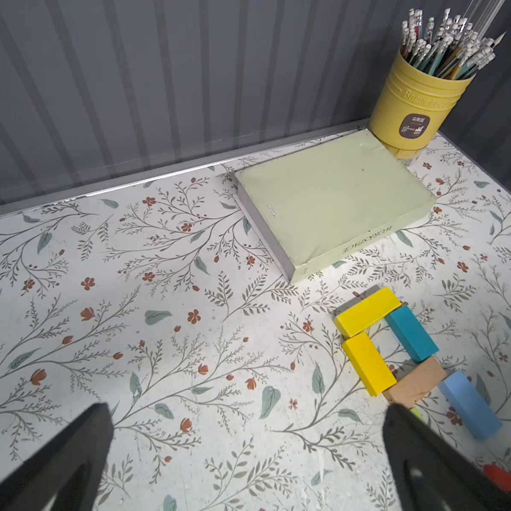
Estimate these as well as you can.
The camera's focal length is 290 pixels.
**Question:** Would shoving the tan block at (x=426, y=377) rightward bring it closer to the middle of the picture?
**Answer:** No

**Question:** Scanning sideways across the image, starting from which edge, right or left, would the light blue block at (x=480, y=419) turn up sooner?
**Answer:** Right

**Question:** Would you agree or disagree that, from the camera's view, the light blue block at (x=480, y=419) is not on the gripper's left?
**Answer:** Agree

